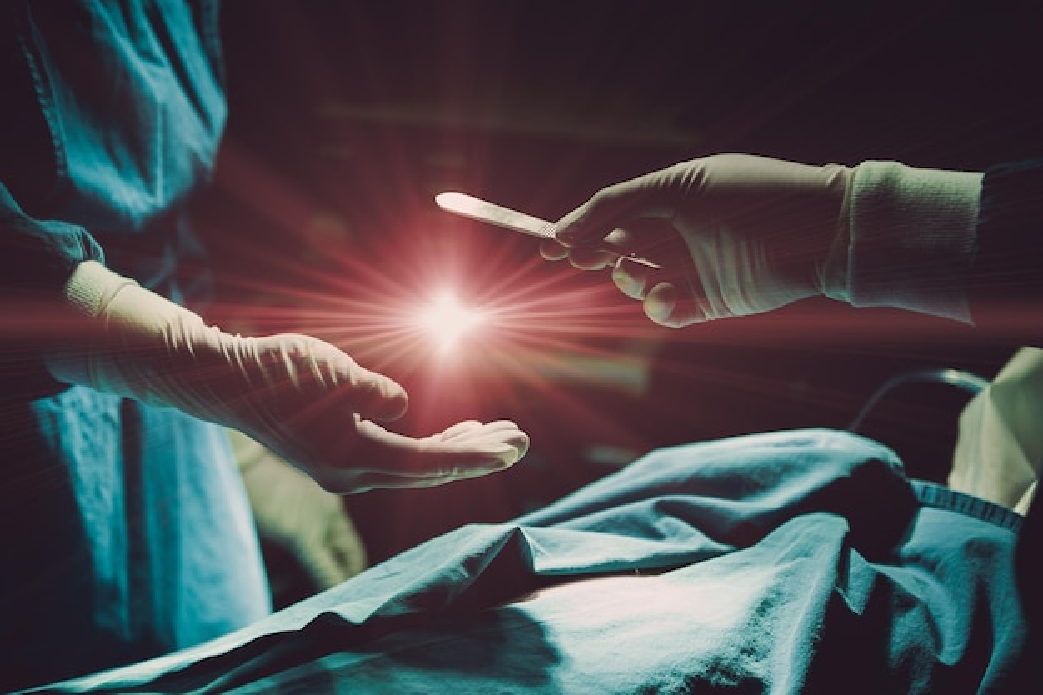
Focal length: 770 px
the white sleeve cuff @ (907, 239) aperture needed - 81 mm
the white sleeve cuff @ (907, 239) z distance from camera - 442 mm
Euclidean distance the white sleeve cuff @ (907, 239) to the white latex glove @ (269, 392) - 372 mm
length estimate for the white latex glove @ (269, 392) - 264 mm
